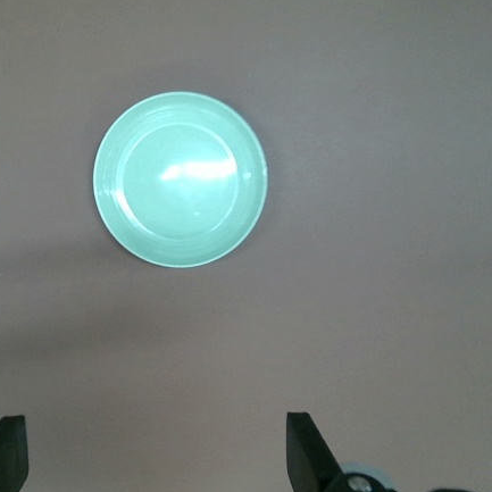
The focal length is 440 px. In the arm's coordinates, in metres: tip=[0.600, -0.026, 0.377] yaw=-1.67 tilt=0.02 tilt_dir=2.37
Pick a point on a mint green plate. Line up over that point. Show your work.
Mint green plate: at (178, 178)
Spot straight below the gripper: (177, 269)
Offset right in the image ≈ 0.003 m
Offset up in the image ≈ 0.109 m
Image right, in the arm's axes = (cos(yaw), sin(yaw)) = (cos(-1.67), sin(-1.67)) = (-0.099, -0.995)
Image up, in the arm's axes = (-sin(yaw), cos(yaw)) = (0.995, -0.099)
Move = offset right × image right + offset up × image up = 0.003 × (-0.099, -0.995) + 0.109 × (0.995, -0.099) = (0.108, -0.014) m
New position = tip + move = (0.600, -0.026) + (0.108, -0.014) = (0.708, -0.040) m
Length of the move = √(0.108² + (-0.014)²) = 0.109 m
Lined up before moving (within 0.02 m)? 0.109 ≥ 0.02, so no
